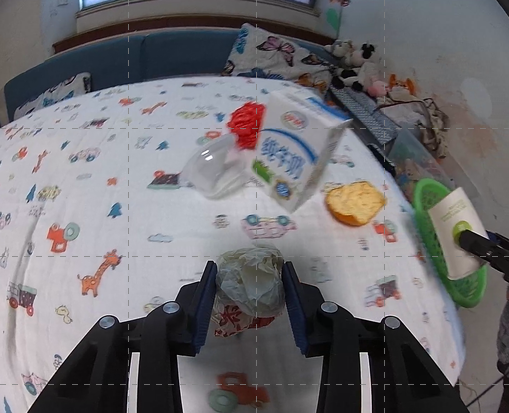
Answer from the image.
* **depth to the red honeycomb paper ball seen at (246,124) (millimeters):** 250
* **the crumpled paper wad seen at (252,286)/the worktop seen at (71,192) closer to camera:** crumpled paper wad
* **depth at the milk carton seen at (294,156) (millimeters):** 183
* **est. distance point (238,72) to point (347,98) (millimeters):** 615
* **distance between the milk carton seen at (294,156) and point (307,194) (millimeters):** 51
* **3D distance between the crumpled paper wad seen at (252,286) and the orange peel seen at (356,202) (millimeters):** 184
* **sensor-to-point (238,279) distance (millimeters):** 100
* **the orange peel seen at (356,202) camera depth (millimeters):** 232
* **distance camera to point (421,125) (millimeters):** 738
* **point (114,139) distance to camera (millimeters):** 251
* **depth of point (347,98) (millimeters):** 1048
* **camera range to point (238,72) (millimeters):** 939
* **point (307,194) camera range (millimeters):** 219
